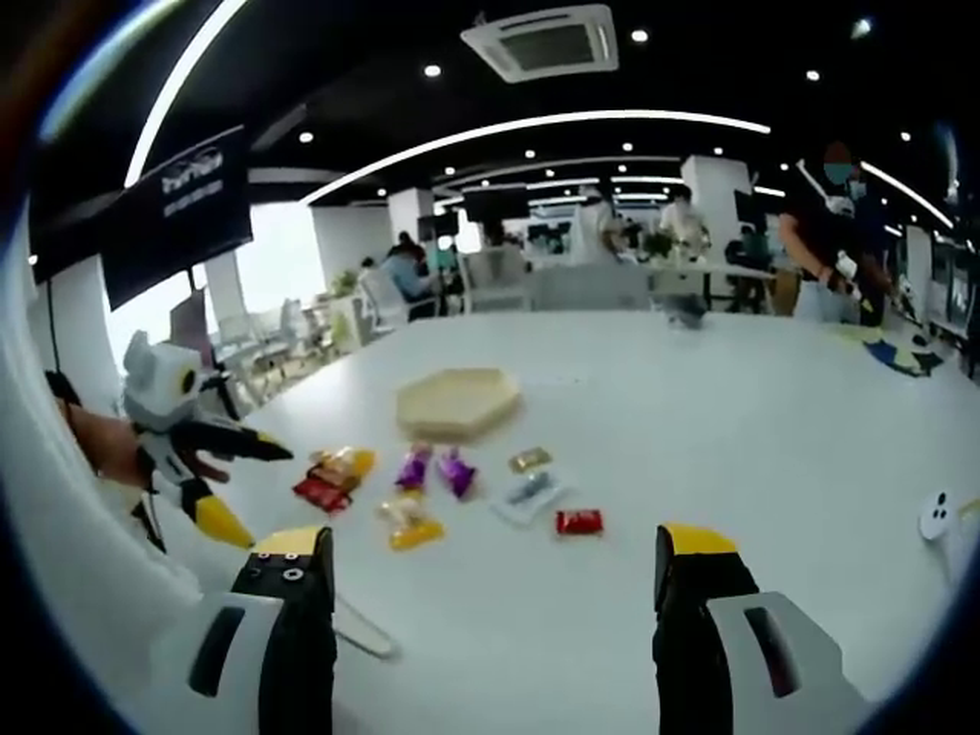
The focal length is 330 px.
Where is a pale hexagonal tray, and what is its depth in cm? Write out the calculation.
Position in the image: (454, 405)
Opposite edges: (397, 405), (518, 405)
Apparent size = 518 - 397 = 121 px
Actual size ≈ 19.7 cm
Distance from the camera = focal length * actual size / apparent size = 330 * 19.7 / 121 = 53.7 cm
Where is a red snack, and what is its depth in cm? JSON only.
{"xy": [570, 521], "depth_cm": 26.6}
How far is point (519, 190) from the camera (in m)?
2.629
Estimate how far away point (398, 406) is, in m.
0.499
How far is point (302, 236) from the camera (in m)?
4.470
